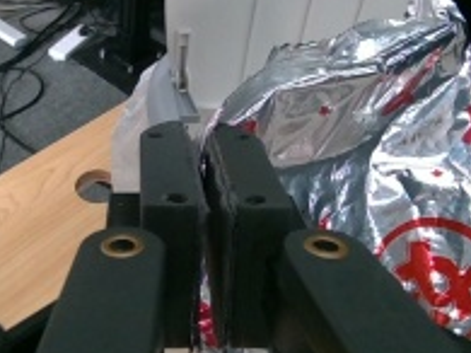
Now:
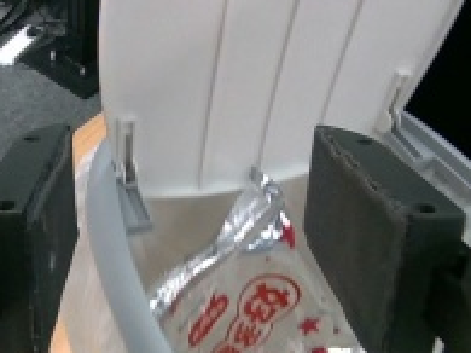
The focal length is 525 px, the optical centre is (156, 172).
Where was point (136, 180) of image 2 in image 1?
[188, 85]
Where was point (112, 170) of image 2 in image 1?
[168, 76]
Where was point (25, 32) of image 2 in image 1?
[77, 31]
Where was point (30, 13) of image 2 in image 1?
[83, 14]
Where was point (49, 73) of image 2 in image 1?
[98, 70]
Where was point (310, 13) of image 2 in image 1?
out of view
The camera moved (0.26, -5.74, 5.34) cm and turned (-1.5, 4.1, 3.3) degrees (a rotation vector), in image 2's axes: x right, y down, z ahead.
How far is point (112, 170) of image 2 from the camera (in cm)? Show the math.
Same point in image 1: (168, 76)
Lens distortion: small
Without the rotation = (168, 76) rotated by (1.5, -4.1, -3.3) degrees = (124, 62)
Shift in y = 62 - 170 = -108 px
Pixels from centre = 62 - 172 = -110 px
Depth = (focal length × move down - pixels from centre × move ahead) / shift = (525 × (-5.74) - (-110) × 5.34) / (-108) = (-3013.5 - (-587.4)) / (-108) = -2426.1 / (-108) = 22.5 cm
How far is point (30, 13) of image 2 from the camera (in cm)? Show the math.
Same point in image 1: (83, 14)
Lens distortion: small
Without the rotation = (83, 14) rotated by (1.5, -4.1, -3.3) degrees = (34, 2)
Shift in y = 2 - 13 = -11 px
Pixels from centre = 2 - 172 = -170 px
Depth = (focal length × move down - pixels from centre × move ahead) / shift = (525 × (-5.74) - (-170) × 5.34) / (-11) = (-3013.5 - (-907.8)) / (-11) = -2105.7 / (-11) = 191.4 cm
